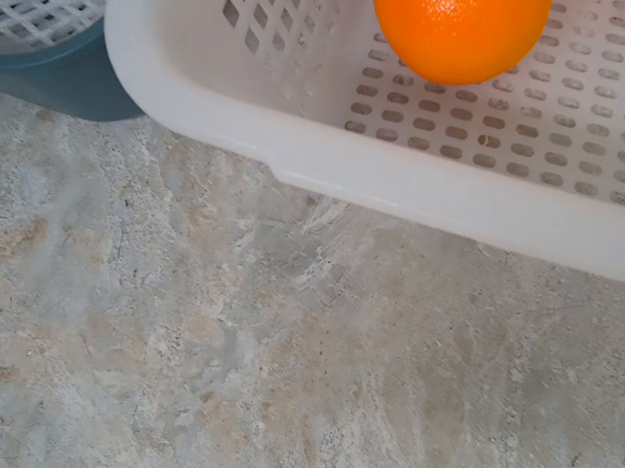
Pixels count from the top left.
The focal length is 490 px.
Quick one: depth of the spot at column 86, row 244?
25.9 cm
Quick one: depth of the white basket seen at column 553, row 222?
11.3 cm
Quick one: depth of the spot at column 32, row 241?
26.6 cm
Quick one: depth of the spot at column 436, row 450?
20.0 cm
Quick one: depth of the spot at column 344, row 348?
21.9 cm
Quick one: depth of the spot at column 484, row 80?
20.8 cm
